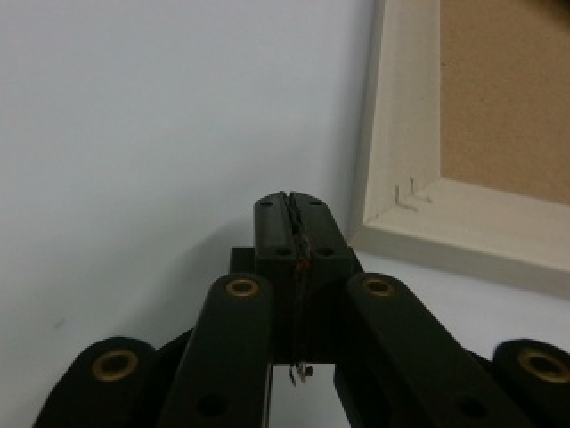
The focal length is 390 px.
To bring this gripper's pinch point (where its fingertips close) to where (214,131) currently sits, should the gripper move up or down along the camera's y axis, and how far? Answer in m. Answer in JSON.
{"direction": "up", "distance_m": 0.039}

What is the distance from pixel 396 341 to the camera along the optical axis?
6.1 centimetres

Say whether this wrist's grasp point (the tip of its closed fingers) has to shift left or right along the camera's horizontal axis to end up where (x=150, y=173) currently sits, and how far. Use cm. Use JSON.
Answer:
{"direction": "left", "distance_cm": 4.8}

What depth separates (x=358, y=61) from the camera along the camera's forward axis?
174 mm

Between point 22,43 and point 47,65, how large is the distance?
18 millimetres

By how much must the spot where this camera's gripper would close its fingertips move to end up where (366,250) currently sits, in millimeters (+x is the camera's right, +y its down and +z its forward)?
(28, 5, 23)

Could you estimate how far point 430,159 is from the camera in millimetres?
151

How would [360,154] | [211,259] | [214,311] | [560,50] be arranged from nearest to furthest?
[214,311], [211,259], [360,154], [560,50]

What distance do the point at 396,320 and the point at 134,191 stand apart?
3.90 inches

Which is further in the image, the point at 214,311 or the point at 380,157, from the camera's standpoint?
the point at 380,157

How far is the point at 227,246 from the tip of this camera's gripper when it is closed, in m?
0.023

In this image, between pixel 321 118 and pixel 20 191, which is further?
pixel 321 118

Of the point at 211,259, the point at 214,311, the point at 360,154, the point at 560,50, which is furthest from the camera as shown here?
the point at 560,50

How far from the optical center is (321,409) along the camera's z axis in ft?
0.339

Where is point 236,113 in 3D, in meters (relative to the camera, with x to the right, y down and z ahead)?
(-0.020, -0.040, 0.152)

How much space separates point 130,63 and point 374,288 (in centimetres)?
13.8

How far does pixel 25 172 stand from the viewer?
0.128m

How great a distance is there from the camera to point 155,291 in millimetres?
117

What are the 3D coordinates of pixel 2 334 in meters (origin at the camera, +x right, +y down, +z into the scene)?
(-0.082, 0.035, 0.105)

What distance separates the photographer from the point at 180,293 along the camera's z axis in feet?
0.386

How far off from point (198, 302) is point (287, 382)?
0.119 feet

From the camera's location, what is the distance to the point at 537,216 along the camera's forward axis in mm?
144

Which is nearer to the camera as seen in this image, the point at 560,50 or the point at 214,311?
the point at 214,311

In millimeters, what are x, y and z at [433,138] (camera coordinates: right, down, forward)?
(58, -30, 156)

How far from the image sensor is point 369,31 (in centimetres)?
18.4

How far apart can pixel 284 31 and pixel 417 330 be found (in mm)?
153

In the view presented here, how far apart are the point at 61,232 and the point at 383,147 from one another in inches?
4.65
